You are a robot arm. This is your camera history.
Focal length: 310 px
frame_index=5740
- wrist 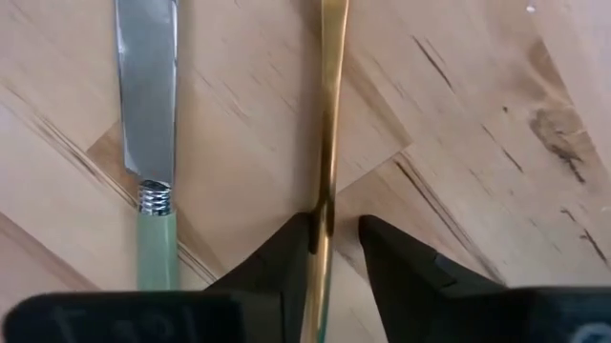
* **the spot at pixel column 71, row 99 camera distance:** 0.081m
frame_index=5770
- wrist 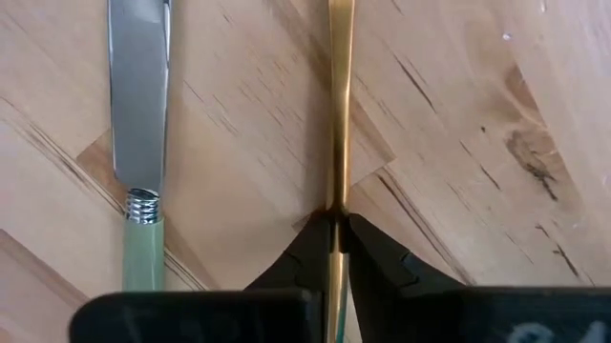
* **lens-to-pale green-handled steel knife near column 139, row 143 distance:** 0.090m
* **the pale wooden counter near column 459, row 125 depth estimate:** 0.089m
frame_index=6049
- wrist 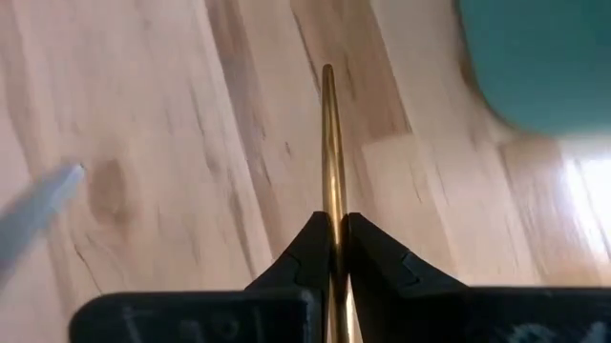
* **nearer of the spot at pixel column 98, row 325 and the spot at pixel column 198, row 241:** The spot at pixel column 98, row 325
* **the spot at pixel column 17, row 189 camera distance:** 0.141m
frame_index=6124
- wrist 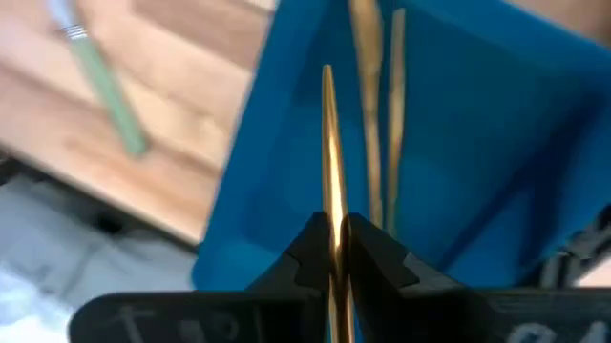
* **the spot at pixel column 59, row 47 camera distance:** 0.248m
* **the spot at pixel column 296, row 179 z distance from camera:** 0.258m
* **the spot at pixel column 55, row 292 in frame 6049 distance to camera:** 0.137m
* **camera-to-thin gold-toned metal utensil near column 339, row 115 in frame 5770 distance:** 0.087m
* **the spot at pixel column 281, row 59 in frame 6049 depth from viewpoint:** 0.165m
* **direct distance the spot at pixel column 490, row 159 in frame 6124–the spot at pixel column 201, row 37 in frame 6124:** 0.223m
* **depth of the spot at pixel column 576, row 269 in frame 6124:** 0.177m
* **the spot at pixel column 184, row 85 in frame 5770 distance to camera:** 0.084m
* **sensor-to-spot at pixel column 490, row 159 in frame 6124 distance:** 0.216m
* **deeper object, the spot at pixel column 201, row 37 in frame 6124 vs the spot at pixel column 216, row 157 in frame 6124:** The spot at pixel column 216, row 157 in frame 6124
